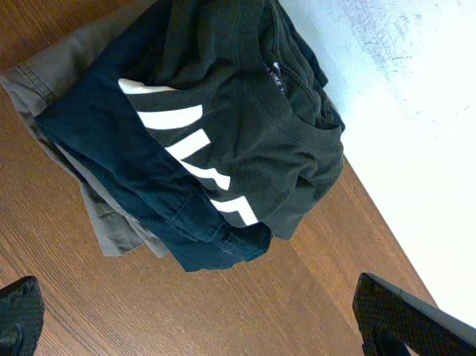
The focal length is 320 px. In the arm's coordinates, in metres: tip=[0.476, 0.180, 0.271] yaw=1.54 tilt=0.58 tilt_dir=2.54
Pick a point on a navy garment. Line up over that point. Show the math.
Navy garment: pixel (130, 159)
Where the gripper would land: (117, 215)
Error right in the picture ≈ 0.006 m
Error up in the picture ≈ 0.055 m
Picture right, in the arm's axes = (cos(yaw), sin(yaw)) = (cos(1.54), sin(1.54)) = (0.031, 1.000)
Picture up, in the arm's axes = (-sin(yaw), cos(yaw)) = (-1.000, 0.031)
Move = error right · picture right + error up · picture up = 0.006 · (0.031, 1.000) + 0.055 · (-1.000, 0.031) = (-0.055, 0.008) m
New position = tip + move = (0.476, 0.180) + (-0.055, 0.008) = (0.421, 0.188) m
Distance to move = √((-0.055)² + 0.008²) = 0.056 m
Lined up before the move (within 0.02 m)? 0.056 ≥ 0.02, so no
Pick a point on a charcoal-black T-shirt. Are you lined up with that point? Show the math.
Charcoal-black T-shirt: pixel (230, 118)
Where the gripper would land: (117, 215)
Error right in the picture ≈ 0.081 m
Error up in the picture ≈ 0.089 m
Picture right, in the arm's axes = (cos(yaw), sin(yaw)) = (cos(1.54), sin(1.54)) = (0.031, 1.000)
Picture up, in the arm's axes = (-sin(yaw), cos(yaw)) = (-1.000, 0.031)
Move = error right · picture right + error up · picture up = 0.081 · (0.031, 1.000) + 0.089 · (-1.000, 0.031) = (-0.086, 0.084) m
New position = tip + move = (0.476, 0.180) + (-0.086, 0.084) = (0.390, 0.264) m
Distance to move = √((-0.086)² + 0.084²) = 0.120 m
Lined up (within 0.02 m)? 0.120 ≥ 0.02, so no
